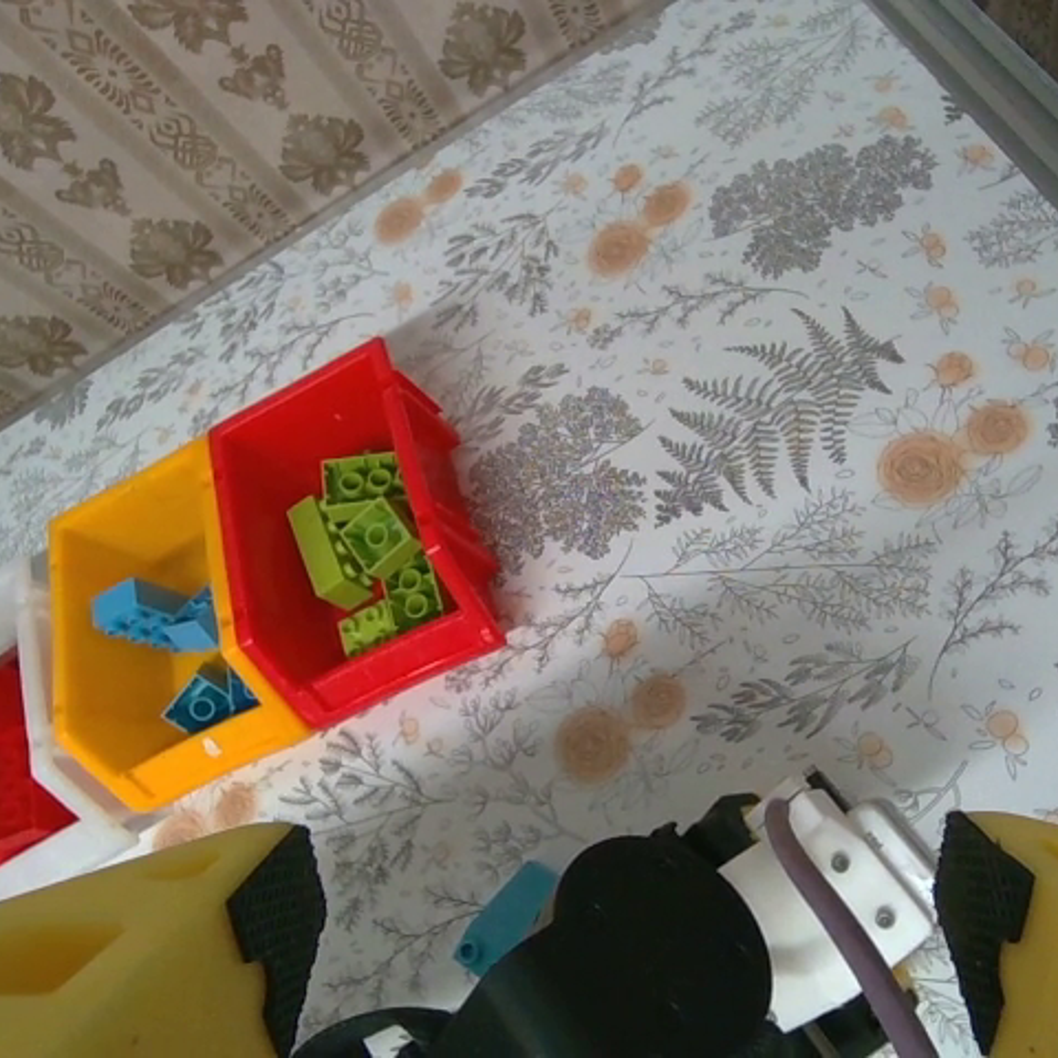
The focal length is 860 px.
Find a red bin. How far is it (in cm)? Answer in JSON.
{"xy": [353, 406], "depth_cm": 50.4}
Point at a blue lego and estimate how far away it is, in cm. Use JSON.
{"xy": [501, 926], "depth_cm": 38.9}
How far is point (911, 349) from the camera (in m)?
0.454
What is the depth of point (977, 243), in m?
0.462
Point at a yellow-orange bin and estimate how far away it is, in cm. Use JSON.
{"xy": [148, 527], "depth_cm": 53.3}
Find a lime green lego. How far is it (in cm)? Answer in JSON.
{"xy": [333, 571], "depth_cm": 48.5}
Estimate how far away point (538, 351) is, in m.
0.535
